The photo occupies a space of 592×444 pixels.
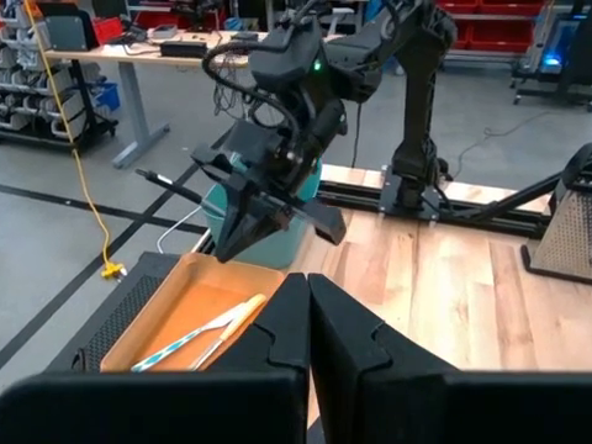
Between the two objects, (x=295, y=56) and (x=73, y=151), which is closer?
(x=295, y=56)

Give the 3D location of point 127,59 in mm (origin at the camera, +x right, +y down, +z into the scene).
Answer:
(-969, -932, 2232)

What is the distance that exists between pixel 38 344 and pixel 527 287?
5.777ft

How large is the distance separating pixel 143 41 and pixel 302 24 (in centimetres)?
249.8

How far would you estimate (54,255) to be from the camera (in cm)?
202.6

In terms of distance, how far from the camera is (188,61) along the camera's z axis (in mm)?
2174

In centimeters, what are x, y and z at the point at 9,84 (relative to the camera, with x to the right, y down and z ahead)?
(-200.2, -96.1, 264.5)

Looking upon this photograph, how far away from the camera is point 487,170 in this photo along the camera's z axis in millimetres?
2736

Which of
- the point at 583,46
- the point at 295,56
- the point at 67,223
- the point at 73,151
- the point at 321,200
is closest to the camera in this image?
the point at 295,56

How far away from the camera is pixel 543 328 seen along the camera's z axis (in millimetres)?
654

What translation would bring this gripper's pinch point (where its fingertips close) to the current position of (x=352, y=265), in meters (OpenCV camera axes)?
(0.102, 0.063, 0.658)

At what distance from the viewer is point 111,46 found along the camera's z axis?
2385mm

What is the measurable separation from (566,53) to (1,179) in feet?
15.140

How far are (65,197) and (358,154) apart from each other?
2000 mm

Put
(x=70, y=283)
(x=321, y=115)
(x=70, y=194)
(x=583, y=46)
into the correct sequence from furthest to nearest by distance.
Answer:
(x=583, y=46), (x=70, y=194), (x=70, y=283), (x=321, y=115)

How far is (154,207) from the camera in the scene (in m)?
2.402

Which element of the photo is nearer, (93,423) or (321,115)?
(93,423)

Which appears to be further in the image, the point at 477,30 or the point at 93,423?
the point at 477,30

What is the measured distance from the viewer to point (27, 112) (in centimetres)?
275.5

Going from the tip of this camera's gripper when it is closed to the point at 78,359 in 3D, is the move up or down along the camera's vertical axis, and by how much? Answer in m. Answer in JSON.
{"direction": "down", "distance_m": 0.135}

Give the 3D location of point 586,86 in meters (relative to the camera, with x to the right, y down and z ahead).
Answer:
(2.511, -1.171, 3.606)

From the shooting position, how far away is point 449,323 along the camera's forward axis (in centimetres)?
65.9

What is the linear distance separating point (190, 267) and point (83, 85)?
271.1cm

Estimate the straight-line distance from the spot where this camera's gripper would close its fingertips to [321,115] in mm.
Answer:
327

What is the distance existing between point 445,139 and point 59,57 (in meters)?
2.718

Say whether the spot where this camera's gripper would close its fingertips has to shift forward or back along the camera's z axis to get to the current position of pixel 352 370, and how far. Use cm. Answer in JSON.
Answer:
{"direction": "back", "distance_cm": 4.6}

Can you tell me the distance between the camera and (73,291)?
1.828 m
